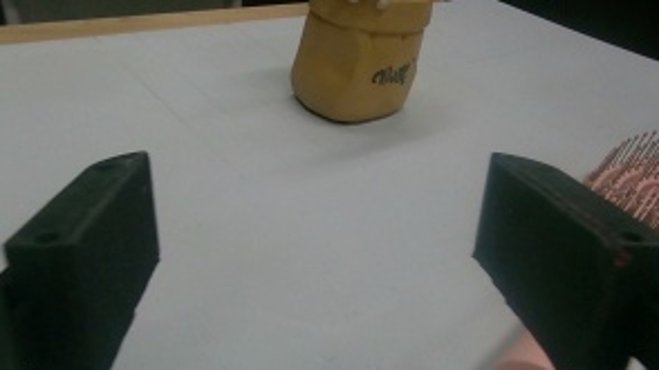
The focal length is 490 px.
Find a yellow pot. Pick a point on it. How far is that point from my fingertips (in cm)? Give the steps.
Where the fingertips would meet: pixel (317, 194), depth ≈ 10.8 cm
Yellow pot: pixel (359, 43), depth ≈ 28.8 cm
Forward = object depth − fingertip depth = 28.8 − 10.8 = 18.0 cm
Right of the fingertips ≈ 3.3 cm
Down from the fingertips ≈ -9.7 cm
Total distance = √(forward² + right² + down²) = √(18.0² + 3.3² + (-9.7)²) = 20.7 cm
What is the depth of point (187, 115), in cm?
30.1
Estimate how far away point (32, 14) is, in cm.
150.8
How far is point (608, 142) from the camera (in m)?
0.352
